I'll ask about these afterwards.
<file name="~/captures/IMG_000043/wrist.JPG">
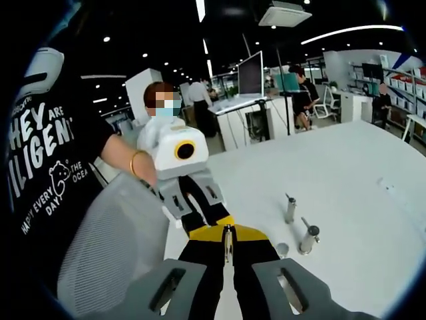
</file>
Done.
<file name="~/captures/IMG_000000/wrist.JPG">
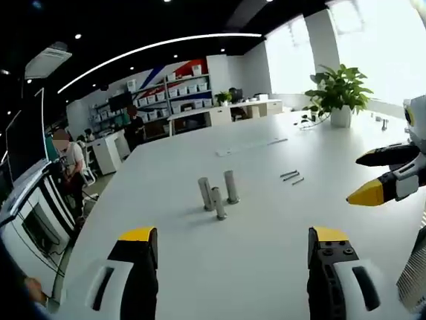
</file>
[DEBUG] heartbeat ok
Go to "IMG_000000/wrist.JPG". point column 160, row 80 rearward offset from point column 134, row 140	106 cm
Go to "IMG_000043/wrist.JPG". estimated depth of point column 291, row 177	36 cm
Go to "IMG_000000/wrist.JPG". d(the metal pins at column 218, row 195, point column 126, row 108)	426 cm
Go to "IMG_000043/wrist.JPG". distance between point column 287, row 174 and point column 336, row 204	17 cm
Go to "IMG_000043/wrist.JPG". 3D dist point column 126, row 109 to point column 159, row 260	527 cm
